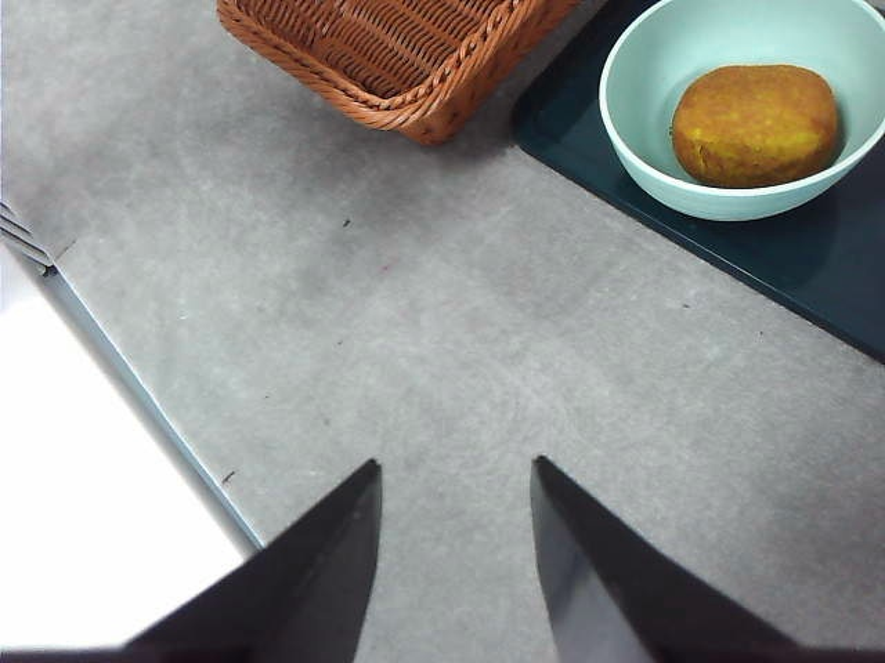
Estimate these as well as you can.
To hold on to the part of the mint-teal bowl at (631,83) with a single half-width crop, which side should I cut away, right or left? left
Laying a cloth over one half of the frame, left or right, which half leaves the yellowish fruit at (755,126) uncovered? left
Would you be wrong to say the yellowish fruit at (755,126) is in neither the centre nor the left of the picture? no
